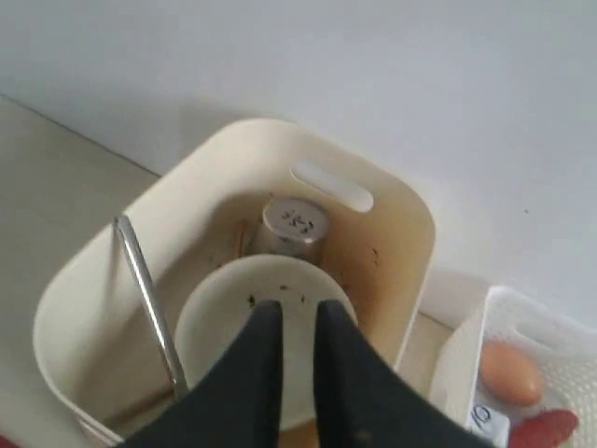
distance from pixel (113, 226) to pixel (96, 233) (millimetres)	182
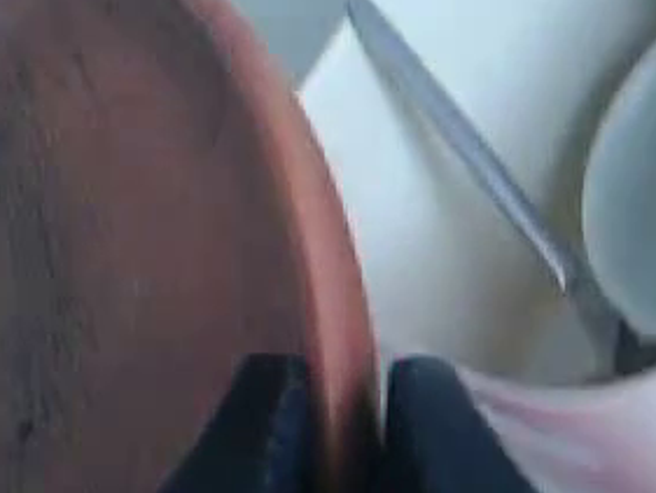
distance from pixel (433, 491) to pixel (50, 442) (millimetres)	100
